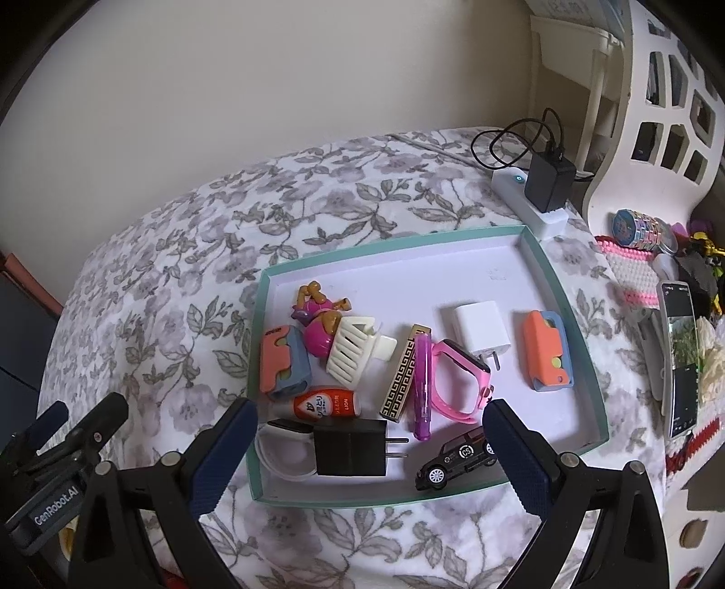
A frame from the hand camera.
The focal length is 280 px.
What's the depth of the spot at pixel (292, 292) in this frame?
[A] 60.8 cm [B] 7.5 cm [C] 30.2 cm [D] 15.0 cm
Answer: [C]
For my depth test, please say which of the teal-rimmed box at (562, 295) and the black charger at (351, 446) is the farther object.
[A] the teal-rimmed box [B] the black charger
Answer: [A]
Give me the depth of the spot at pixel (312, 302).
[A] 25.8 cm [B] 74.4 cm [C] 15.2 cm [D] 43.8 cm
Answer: [A]
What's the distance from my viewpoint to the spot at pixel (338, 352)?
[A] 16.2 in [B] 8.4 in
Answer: [B]
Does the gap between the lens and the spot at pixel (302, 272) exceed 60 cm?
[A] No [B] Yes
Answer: [A]
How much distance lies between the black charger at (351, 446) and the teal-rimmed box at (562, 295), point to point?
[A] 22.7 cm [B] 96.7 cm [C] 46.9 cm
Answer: [A]
